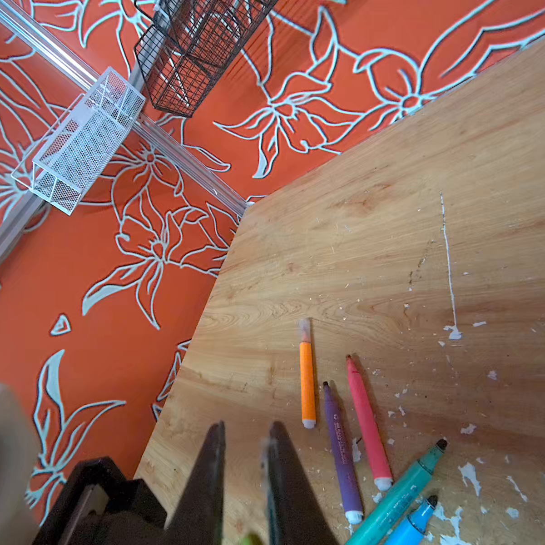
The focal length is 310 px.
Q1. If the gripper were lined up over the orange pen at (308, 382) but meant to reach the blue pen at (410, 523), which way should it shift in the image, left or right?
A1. right

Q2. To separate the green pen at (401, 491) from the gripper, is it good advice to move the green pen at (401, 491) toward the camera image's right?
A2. yes

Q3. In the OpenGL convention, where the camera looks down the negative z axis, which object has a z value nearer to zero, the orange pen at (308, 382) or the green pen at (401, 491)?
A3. the green pen

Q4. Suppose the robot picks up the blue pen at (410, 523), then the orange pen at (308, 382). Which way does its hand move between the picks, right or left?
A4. left

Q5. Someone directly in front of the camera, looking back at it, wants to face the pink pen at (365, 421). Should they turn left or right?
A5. left

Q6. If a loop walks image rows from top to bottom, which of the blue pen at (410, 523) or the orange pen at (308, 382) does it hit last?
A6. the blue pen

